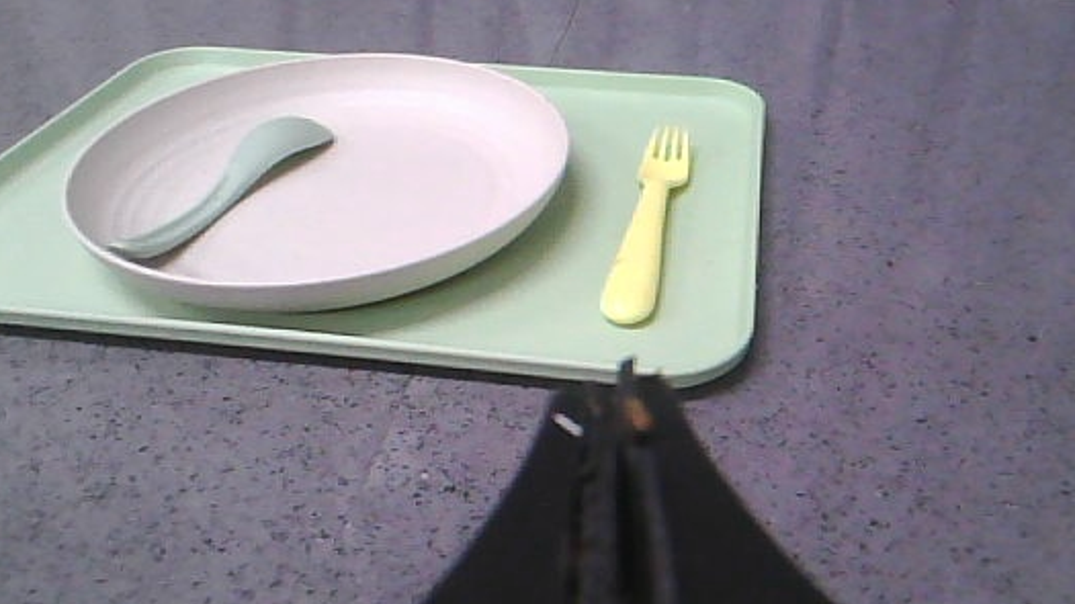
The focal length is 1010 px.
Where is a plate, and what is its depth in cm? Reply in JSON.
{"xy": [447, 158], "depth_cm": 52.5}
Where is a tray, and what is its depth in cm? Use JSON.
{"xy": [521, 314], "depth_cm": 40.9}
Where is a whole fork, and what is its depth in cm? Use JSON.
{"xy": [629, 293], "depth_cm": 41.0}
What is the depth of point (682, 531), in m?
0.081
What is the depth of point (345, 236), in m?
0.458
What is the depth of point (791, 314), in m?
0.411
